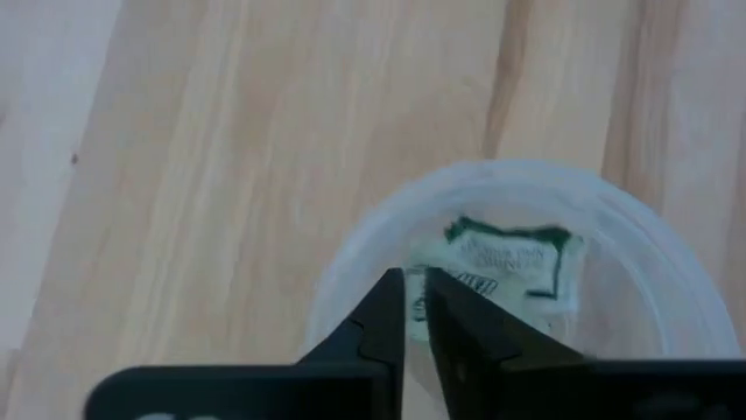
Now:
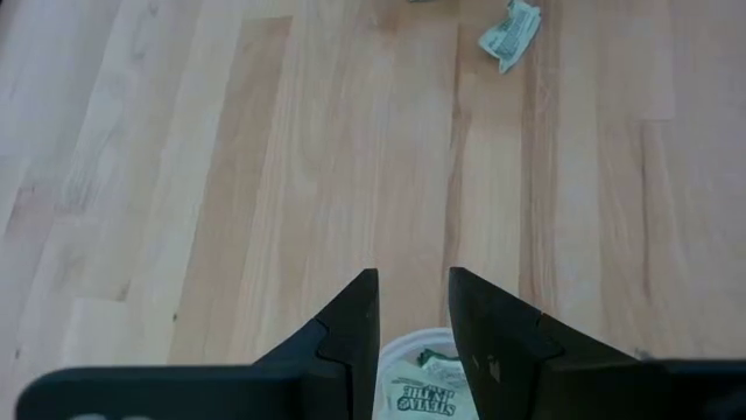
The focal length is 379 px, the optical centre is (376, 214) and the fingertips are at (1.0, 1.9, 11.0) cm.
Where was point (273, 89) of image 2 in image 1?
out of view
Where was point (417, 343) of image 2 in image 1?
[448, 202]
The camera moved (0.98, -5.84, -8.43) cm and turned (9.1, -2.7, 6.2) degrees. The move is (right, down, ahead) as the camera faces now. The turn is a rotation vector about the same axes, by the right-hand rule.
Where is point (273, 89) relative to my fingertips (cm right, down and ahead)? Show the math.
Same point in image 1: out of view, so can't triangulate
Depth by eye ≈ 30.7 cm
Right of the camera = (x − centre x) × depth ÷ focal length = (273 − 376) × 30.7 ÷ 379 = -8.3 cm
Down from the camera = (y − centre y) × depth ÷ focal length = (89 − 214) × 30.7 ÷ 379 = -10.1 cm
From the fingertips = (right, down, depth) − fingertips = (-8.3, -10.1, 30.7) − (1.0, 1.9, 11.0) = (-9.3, -12.0, 19.7) cm
If I closed now, would that point be between the fingertips? no
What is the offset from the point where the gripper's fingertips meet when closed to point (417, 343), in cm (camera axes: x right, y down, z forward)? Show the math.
Same point in image 1: (448, 202)
Lens distortion: small
With the camera's turn undone = (448, 202) rotated by (-9.1, 2.7, -6.2) degrees = (469, 254)
Disparity in y = 254 − 343 = -89 px
Pixels from centre = 254 − 214 = 40 px
Depth = (focal length × move down − pixels from centre × move ahead) ÷ disparity = (379 × (-5.84) − 40 × (-8.43)) ÷ (-89) = (-2213.36 − (-337.2)) ÷ (-89) = -1876.16 ÷ (-89) = 21.1 cm
Right of the camera = (x − centre x) × depth ÷ focal length = (417 − 376) × 21.1 ÷ 379 = 2.3 cm
Down from the camera = (y − centre y) × depth ÷ focal length = (343 − 214) × 21.1 ÷ 379 = 7.2 cm
From the fingertips = (right, down, depth) − fingertips = (2.3, 7.2, 21.1) − (1.0, 1.9, 11.0) = (1.3, 5.3, 10.1) cm
If I closed now, would that point be between the fingertips? no
